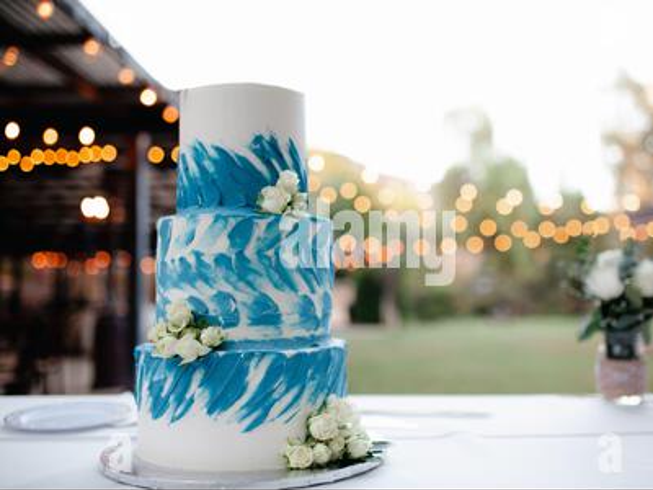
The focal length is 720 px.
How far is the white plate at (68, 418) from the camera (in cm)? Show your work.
Opposite edges: (3, 425), (132, 409)
True size: about 38.2 cm
Size in the image = sqrt((132 - 3)^2 + (425 - 409)^2) = 130 px
Depth = focal length * true size / size in the image = 720 * 38.2 / 130 = 211.6 cm
